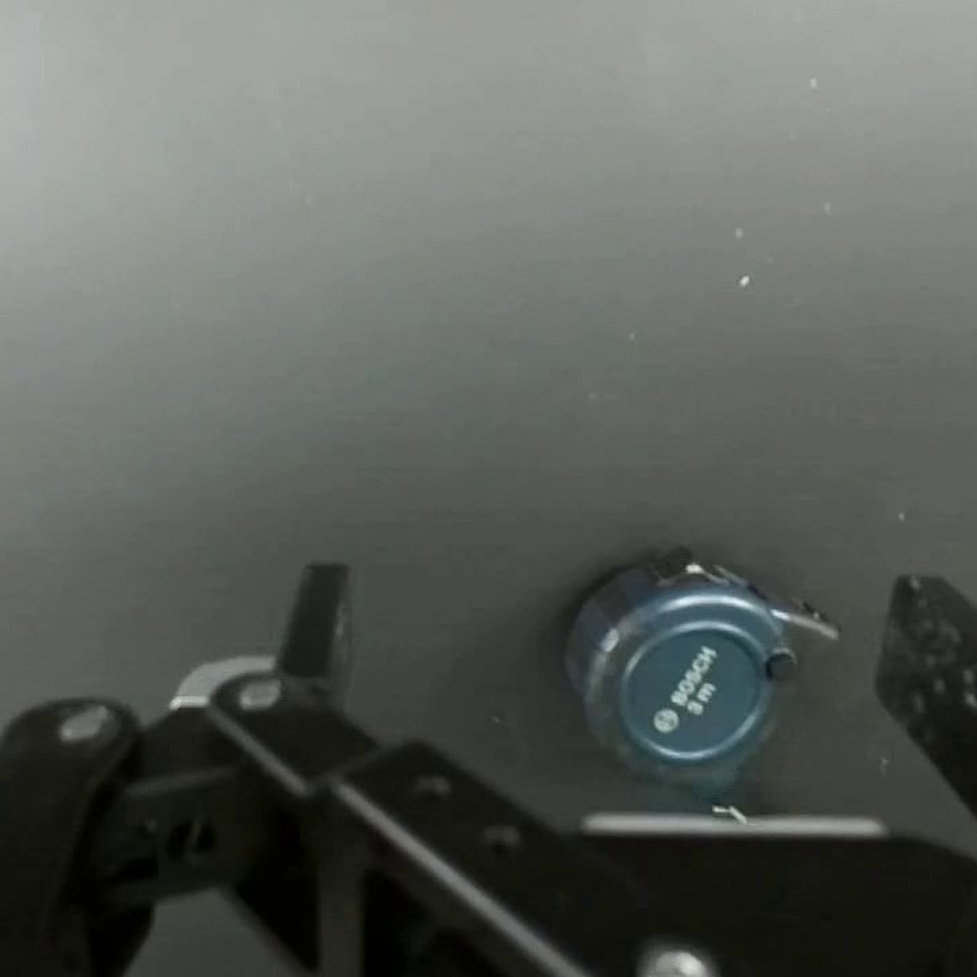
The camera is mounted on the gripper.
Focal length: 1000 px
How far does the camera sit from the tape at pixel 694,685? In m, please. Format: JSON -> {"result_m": 0.269}
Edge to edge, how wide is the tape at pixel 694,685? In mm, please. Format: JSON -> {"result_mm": 61}
